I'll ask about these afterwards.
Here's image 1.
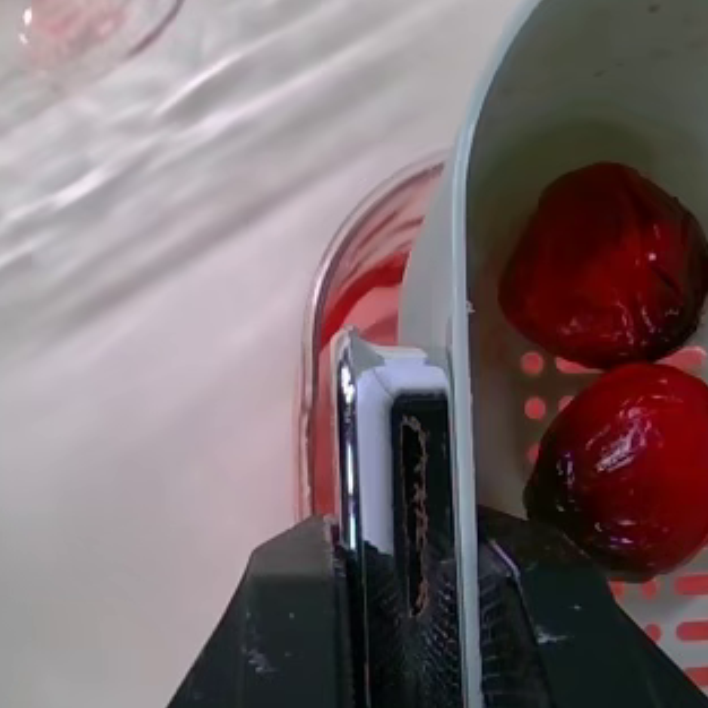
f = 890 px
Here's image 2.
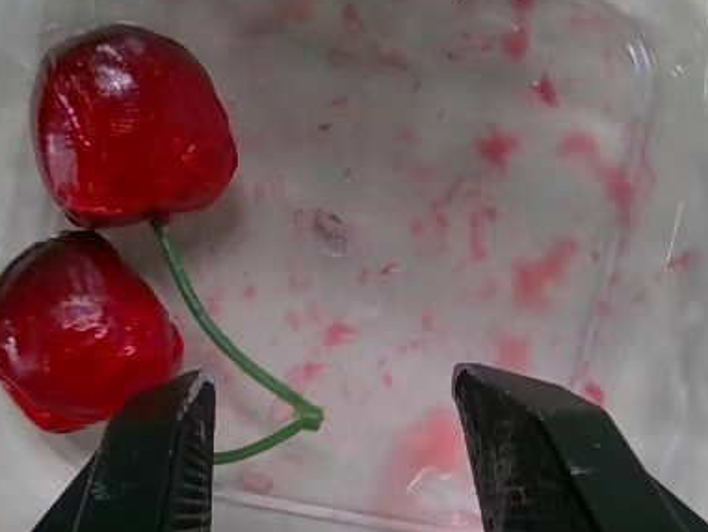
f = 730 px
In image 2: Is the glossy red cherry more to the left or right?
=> left
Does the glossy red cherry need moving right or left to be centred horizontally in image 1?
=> left
